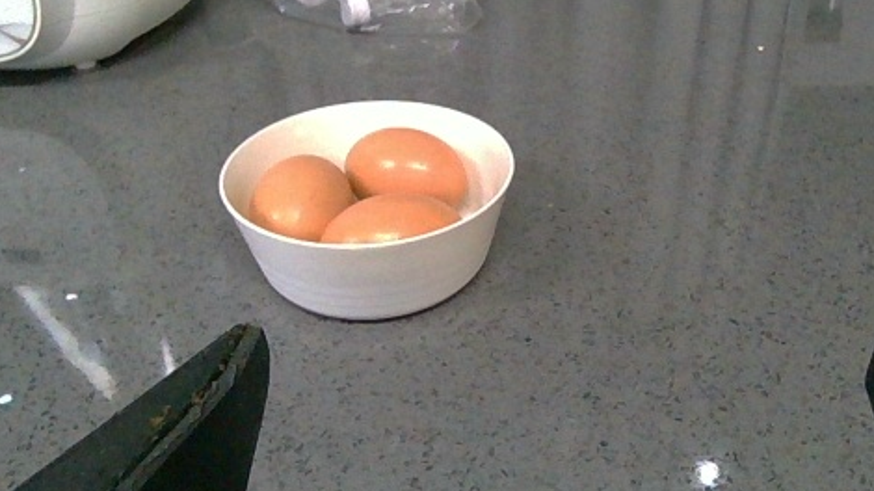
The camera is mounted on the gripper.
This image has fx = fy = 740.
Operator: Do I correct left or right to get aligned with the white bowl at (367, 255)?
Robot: left
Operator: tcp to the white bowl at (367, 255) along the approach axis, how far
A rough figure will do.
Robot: 136 mm
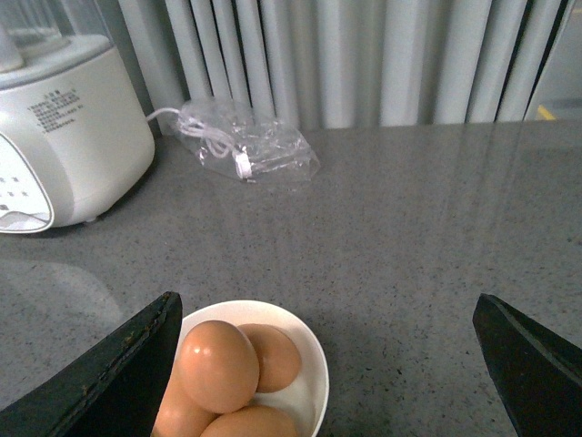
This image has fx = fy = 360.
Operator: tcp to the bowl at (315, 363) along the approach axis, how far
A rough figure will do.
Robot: 74 mm
